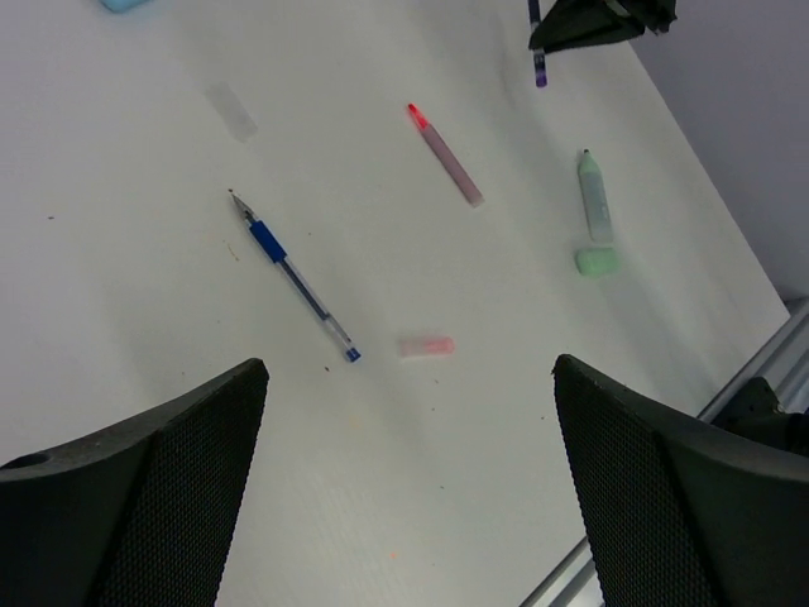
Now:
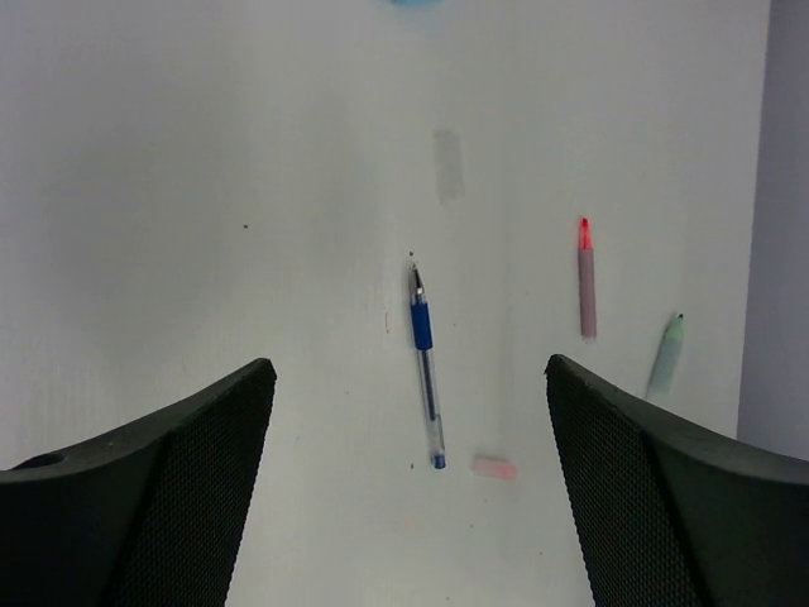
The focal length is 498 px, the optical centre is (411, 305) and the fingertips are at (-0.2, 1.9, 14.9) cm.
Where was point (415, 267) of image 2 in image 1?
[237, 198]
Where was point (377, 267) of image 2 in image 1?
[198, 210]
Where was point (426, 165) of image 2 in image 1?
[209, 119]
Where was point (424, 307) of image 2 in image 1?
[260, 224]
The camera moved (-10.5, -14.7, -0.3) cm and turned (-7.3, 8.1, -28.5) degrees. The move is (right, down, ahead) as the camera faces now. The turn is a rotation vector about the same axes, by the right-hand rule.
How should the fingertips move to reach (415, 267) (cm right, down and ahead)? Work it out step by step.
In image 1: (237, 198)
Lens distortion: small
Corrected for the turn = (237, 198) rotated by (7.3, -8.1, 28.5) degrees = (244, 27)
Disparity in y = 27 - 267 = -240 px
Pixels from centre = 27 - 305 = -278 px
Depth = (focal length * move down - pixels from centre * move ahead) / disparity = (498 * (-14.7) - (-278) * (-0.3)) / (-240) = (-7320.6 - 83.4) / (-240) = -7404 / (-240) = 30.9 cm
Right of the camera = (x - centre x) * depth / focal length = (415 - 411) * 30.9 / 498 = 0.2 cm
Down from the camera = (y - centre y) * depth / focal length = (267 - 305) * 30.9 / 498 = -2.4 cm
From the fingertips = (right, down, depth) - fingertips = (0.2, -2.4, 30.9) - (-0.2, 1.9, 14.9) = (0.4, -4.3, 16.0) cm
Would closing now pinch that exact spot? no
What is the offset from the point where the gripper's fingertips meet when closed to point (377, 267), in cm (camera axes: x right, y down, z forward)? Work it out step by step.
In image 1: (198, 210)
Lens distortion: small
Corrected for the turn = (198, 210) rotated by (7.3, -8.1, 28.5) degrees = (198, 15)
Disparity in y = 15 - 267 = -252 px
Pixels from centre = 15 - 305 = -290 px
Depth = (focal length * move down - pixels from centre * move ahead) / disparity = (498 * (-14.7) - (-290) * (-0.3)) / (-252) = (-7320.6 - 87) / (-252) = -7407.6 / (-252) = 29.4 cm
Right of the camera = (x - centre x) * depth / focal length = (377 - 411) * 29.4 / 498 = -2.0 cm
Down from the camera = (y - centre y) * depth / focal length = (267 - 305) * 29.4 / 498 = -2.2 cm
From the fingertips = (right, down, depth) - fingertips = (-2.0, -2.2, 29.4) - (-0.2, 1.9, 14.9) = (-1.8, -4.1, 14.5) cm
Would closing now pinch that exact spot? no
